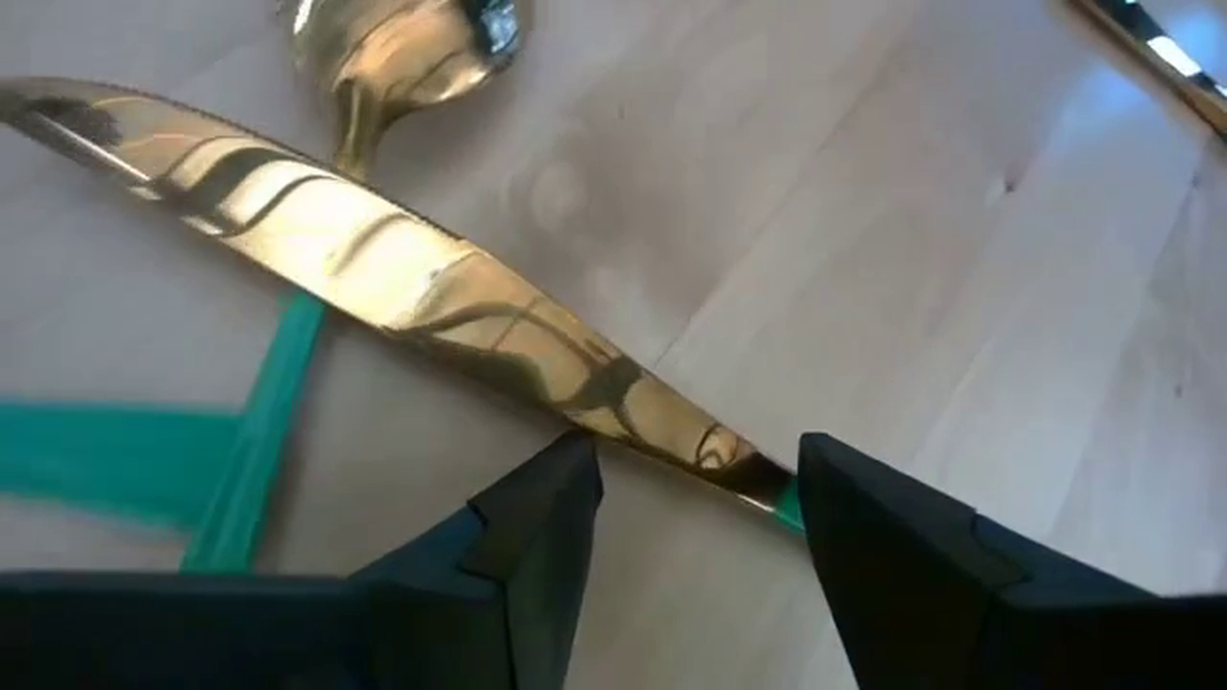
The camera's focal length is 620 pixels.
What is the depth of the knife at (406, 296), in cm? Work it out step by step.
Physical size ≈ 1.9 cm
Edge pixels: (385, 336), (442, 229)
Size in the image = √((442 - 385)² + (336 - 229)²) = 121 px
Depth = focal length × physical size / size in the image = 620 × 1.9 / 121 = 9.7 cm
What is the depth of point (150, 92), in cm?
9.8
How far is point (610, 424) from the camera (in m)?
0.10
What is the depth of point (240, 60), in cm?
10.3
